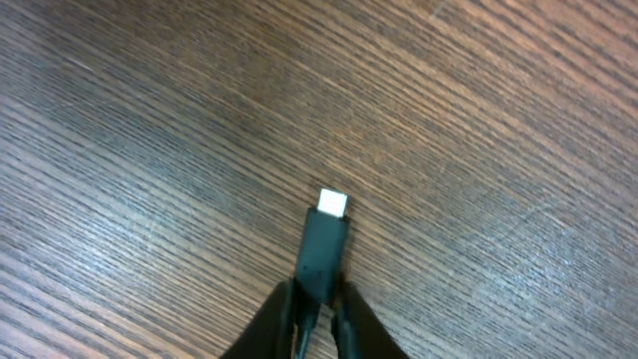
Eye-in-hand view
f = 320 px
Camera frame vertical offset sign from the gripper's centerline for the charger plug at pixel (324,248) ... Up.
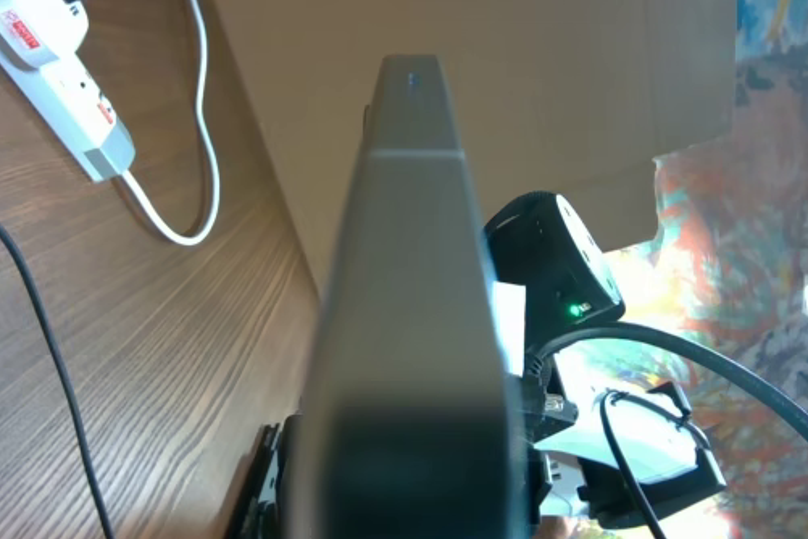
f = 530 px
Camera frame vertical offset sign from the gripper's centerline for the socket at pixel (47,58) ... Up.
